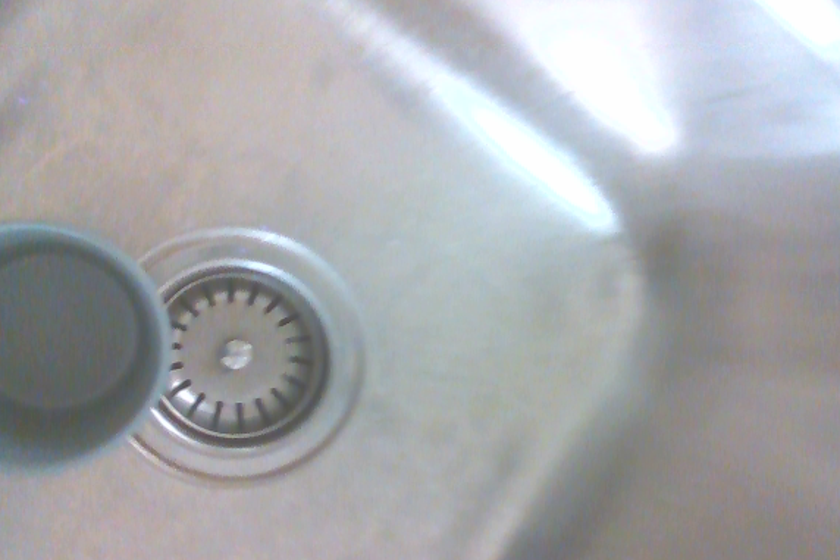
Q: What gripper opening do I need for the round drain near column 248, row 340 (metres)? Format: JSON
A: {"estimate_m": 0.07}
